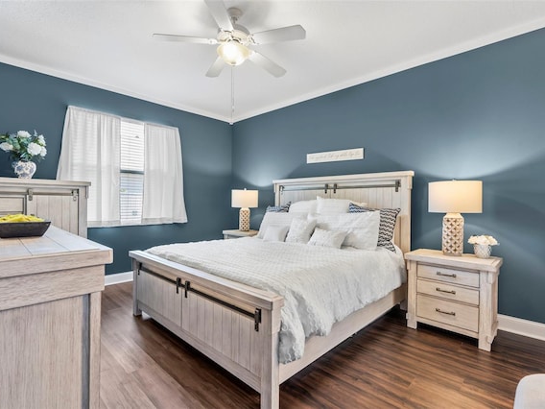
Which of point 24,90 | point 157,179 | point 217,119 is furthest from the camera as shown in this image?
point 217,119

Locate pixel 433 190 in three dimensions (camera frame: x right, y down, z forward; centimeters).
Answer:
(150, -13, 254)

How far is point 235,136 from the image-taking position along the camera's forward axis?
18.0ft

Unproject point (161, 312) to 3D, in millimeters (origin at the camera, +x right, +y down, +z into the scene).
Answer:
(-978, 958, 2531)

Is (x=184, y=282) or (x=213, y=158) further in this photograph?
(x=213, y=158)

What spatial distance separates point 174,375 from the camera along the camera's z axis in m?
1.94

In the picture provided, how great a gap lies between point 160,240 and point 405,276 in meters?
3.60

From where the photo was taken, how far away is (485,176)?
266cm

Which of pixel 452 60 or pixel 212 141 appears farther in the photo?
pixel 212 141

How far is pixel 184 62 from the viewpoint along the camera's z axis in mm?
3272

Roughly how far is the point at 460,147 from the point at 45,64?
4794 mm

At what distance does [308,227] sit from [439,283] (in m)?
1.37

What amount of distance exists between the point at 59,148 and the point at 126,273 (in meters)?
1.88

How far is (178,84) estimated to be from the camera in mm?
3895

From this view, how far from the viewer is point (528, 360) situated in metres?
2.04

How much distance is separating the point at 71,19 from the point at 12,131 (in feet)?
5.49

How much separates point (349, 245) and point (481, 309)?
47.2 inches

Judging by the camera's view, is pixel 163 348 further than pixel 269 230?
No

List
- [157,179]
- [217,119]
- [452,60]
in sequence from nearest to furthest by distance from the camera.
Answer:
[452,60] < [157,179] < [217,119]

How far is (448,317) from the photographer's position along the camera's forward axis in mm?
2409

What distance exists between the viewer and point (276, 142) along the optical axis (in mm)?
4700

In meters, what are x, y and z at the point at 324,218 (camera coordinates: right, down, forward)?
(0.60, 0.16, 3.18)

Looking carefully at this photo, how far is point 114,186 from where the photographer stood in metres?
4.05
